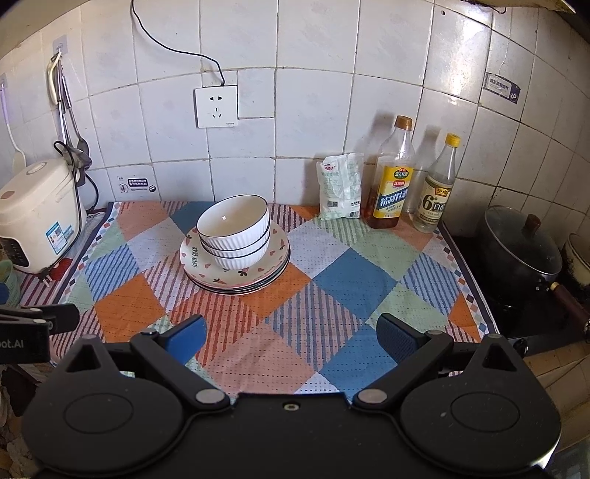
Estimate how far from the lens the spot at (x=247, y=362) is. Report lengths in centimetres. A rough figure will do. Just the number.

38

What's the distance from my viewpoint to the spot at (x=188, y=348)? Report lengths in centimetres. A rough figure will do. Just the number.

11

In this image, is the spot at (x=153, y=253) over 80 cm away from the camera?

Nope.

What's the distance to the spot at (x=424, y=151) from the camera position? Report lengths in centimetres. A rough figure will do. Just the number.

55

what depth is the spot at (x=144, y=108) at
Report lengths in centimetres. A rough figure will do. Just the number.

48

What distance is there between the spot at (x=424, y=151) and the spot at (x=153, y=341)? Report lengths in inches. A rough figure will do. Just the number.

25

